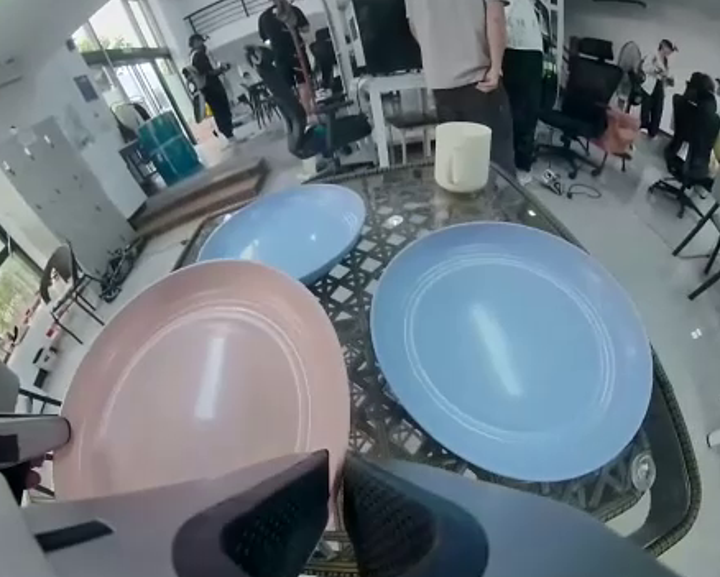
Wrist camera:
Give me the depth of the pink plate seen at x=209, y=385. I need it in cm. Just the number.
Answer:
14.2
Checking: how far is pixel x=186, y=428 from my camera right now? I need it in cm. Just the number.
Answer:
12.7
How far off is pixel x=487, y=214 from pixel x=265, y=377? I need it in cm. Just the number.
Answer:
36.8
